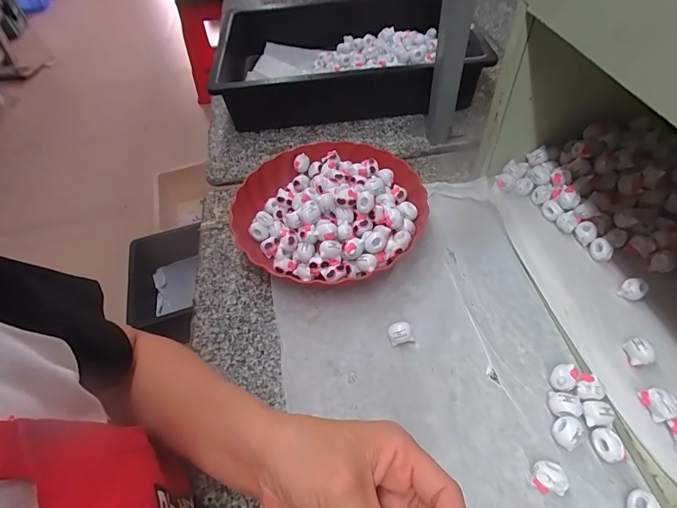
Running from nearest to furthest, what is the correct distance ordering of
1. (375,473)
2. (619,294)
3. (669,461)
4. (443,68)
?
(375,473), (669,461), (619,294), (443,68)

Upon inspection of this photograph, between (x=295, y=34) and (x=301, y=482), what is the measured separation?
905 mm

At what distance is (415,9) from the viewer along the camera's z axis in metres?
0.79

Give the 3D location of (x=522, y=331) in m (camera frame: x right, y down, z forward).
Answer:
(0.197, 0.083, 0.400)

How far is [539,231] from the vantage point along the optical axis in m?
0.46

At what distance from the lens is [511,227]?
471 mm

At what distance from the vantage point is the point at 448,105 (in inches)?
22.07

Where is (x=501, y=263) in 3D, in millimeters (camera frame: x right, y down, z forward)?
(194, 11, 446)

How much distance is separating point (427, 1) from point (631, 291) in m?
0.70

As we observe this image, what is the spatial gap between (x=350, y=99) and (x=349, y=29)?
1.056 ft

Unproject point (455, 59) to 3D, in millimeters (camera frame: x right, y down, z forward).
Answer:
(159, -263, 505)

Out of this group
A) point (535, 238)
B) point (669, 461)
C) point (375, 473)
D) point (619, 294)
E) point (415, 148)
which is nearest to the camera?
point (375, 473)

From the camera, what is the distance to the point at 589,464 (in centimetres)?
32.0

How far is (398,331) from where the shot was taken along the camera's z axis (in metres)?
0.39

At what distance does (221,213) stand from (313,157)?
0.525 feet

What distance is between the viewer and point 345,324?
0.41 m

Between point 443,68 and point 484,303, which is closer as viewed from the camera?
point 484,303

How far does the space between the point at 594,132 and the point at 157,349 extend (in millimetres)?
571

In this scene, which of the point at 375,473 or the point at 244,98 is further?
the point at 244,98

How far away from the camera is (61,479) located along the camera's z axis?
166mm

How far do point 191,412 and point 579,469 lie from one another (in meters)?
0.32

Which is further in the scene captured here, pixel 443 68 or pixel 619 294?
pixel 443 68

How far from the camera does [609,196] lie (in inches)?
18.21
